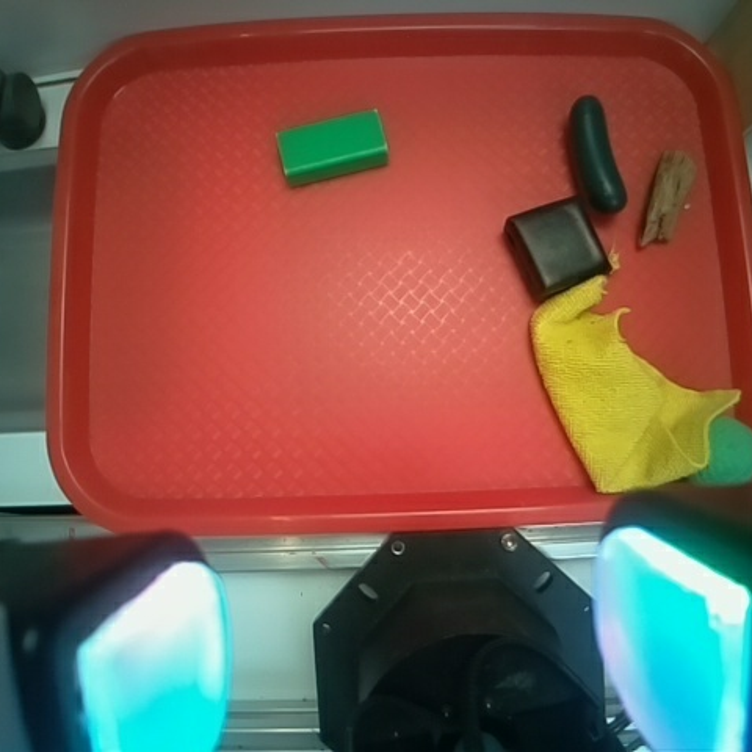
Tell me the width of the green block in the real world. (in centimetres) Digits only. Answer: 3.5
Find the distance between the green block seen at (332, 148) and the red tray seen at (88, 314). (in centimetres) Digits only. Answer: 17.3
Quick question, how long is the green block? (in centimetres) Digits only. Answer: 6.2
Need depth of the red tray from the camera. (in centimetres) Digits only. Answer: 29.6
